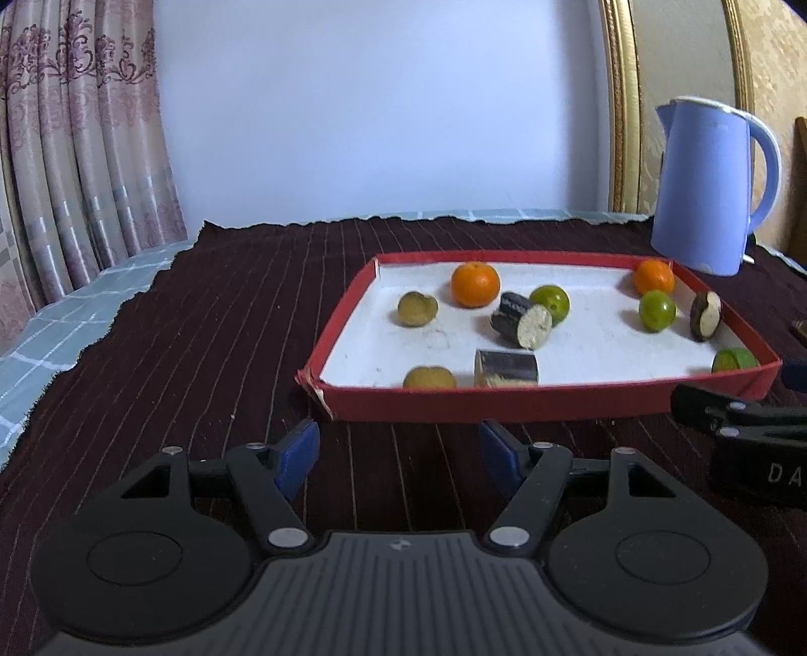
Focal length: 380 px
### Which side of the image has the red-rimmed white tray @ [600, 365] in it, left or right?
Right.

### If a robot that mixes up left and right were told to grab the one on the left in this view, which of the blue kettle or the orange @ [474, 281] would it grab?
The blue kettle.

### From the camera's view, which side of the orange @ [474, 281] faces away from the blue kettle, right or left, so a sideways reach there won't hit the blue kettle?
Left.

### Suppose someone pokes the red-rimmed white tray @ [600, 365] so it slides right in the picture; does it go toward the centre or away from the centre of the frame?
Away from the centre.

